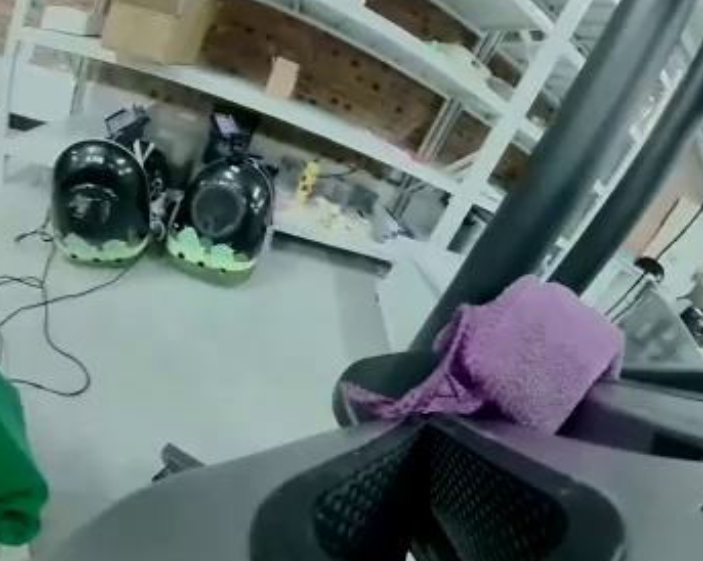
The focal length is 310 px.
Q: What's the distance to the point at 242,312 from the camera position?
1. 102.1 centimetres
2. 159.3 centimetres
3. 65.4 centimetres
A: 1.
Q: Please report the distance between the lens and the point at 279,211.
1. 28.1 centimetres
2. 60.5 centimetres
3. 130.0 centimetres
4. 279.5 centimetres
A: 3.
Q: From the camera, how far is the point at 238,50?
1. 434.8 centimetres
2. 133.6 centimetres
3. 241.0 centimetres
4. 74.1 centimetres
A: 2.
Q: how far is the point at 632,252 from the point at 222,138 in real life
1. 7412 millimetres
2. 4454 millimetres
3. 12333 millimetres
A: 2.
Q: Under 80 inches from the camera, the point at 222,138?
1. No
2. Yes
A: 2.
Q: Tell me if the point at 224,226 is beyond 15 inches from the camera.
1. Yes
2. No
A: 1.
